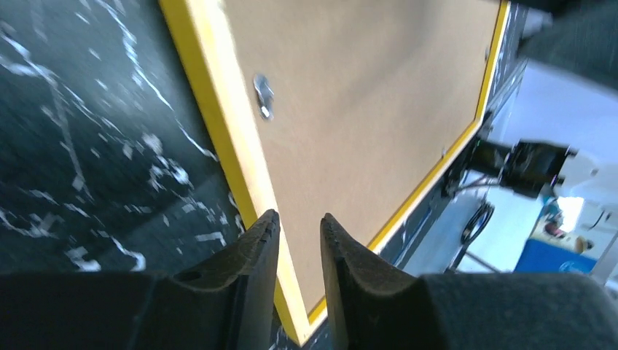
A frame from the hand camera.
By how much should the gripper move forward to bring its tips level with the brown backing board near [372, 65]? 13.0 centimeters ahead.
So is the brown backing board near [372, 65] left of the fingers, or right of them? Right, as far as I can tell.
